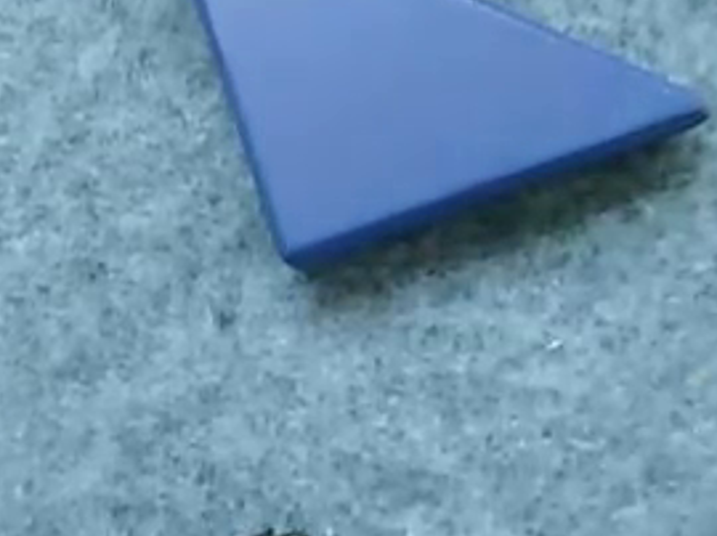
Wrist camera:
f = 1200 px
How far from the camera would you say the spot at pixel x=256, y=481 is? The camera is 132 mm from the spot at pixel x=256, y=481.
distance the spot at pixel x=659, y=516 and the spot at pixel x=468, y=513 Approximately 20 mm.
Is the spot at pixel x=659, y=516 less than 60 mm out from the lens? no
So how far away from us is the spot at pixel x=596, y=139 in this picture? Around 124 mm.
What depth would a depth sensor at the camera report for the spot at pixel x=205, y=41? Roughly 140 mm from the viewpoint.
